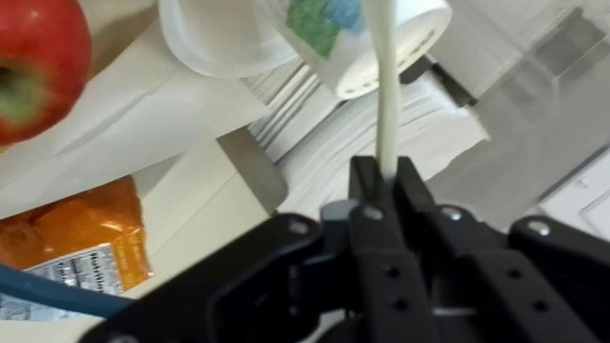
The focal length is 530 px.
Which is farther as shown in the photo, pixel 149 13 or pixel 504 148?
pixel 504 148

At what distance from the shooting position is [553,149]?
0.429m

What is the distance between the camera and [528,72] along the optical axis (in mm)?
434

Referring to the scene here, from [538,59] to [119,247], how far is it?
350 millimetres

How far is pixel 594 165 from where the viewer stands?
41.6 cm

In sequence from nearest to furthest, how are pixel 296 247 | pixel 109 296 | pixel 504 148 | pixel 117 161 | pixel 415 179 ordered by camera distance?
pixel 296 247 → pixel 415 179 → pixel 109 296 → pixel 117 161 → pixel 504 148

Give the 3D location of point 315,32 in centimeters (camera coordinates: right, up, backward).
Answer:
(0.4, 5.7, -21.3)

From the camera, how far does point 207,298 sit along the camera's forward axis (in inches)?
3.85

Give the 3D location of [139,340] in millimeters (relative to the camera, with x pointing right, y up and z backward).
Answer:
(-27, -28, -88)

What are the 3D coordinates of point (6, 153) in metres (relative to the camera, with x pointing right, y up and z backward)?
(-0.145, 0.009, -0.253)

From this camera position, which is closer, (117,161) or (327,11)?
(327,11)

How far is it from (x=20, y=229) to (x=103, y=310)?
0.162m

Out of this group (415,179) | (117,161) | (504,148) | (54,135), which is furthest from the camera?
(504,148)

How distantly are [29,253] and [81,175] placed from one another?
76 millimetres

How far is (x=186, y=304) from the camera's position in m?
0.097

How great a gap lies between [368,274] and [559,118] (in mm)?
383

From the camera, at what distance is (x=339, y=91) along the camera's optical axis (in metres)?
0.230

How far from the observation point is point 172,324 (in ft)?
0.300

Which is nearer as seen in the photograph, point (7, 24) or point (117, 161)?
point (7, 24)

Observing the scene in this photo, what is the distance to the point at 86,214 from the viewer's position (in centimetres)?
33.2

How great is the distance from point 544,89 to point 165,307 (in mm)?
409

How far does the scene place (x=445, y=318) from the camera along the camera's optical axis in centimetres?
9.8

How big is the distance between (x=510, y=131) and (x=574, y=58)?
0.073 metres
